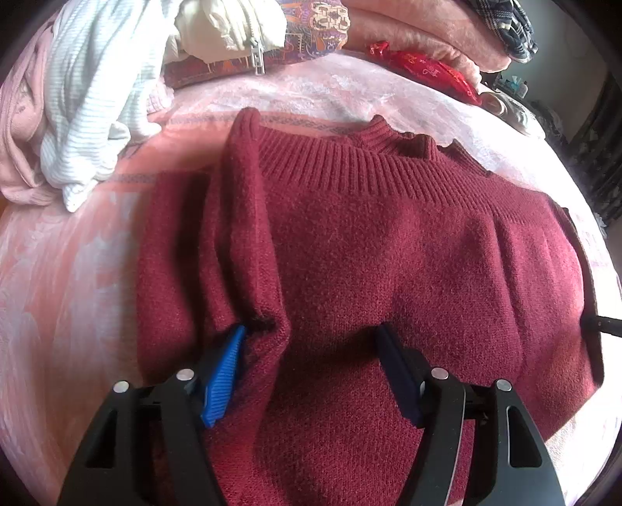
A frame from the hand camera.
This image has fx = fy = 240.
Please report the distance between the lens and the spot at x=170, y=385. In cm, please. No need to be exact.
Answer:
6 centimeters or so.
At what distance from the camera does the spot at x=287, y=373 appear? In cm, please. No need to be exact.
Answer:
Depth: 10 centimeters.
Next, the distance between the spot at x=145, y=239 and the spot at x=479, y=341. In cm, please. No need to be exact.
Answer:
I get 21 centimeters.
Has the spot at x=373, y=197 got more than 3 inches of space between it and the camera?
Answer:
yes
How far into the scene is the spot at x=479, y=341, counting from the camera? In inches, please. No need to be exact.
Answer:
Close to 4 inches.
